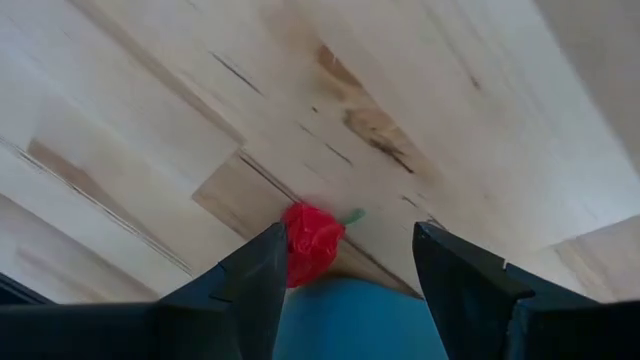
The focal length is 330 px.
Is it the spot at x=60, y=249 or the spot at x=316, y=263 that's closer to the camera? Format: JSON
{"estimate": "spot at x=316, y=263"}
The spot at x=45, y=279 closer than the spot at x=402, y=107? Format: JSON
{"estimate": false}
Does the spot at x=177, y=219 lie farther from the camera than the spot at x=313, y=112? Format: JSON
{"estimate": true}
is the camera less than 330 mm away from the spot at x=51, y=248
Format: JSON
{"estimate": true}
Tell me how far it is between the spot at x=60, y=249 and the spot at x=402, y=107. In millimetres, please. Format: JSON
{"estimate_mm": 205}
